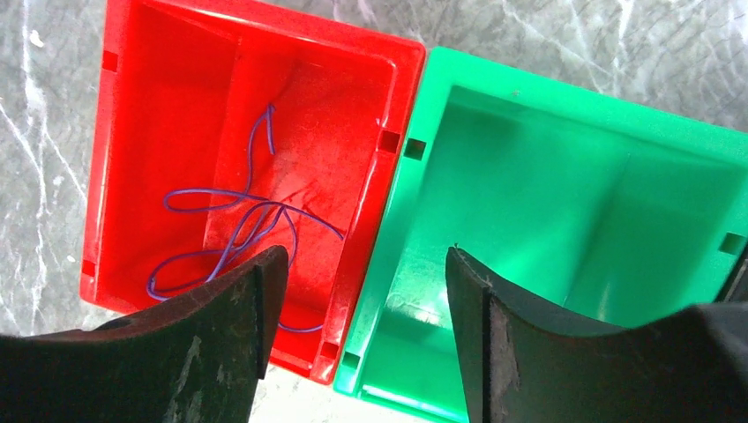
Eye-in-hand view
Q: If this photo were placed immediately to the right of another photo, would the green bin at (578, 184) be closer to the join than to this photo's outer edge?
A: No
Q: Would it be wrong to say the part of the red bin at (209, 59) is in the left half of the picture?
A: No
